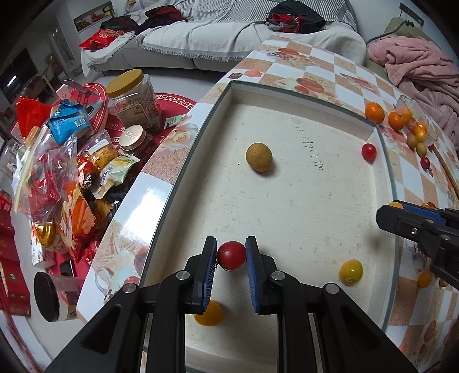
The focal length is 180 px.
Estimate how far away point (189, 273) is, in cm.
8.0
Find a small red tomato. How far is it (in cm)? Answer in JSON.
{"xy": [369, 151], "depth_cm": 16.6}
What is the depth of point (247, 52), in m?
0.708
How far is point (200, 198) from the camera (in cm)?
16.2
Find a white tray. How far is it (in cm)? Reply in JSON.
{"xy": [287, 200], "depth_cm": 15.7}
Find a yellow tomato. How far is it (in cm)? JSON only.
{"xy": [350, 271], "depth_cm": 11.3}
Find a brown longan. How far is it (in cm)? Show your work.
Pixel: (258, 157)
Endpoints: (254, 143), (264, 172)
Span in the image = √((264 − 254)² + (172 − 143)²) = 31 px
Physical span ≈ 2.8 cm
Depth = focal length × physical span ÷ span in the image = 180 × 2.8 ÷ 31 = 16.3 cm
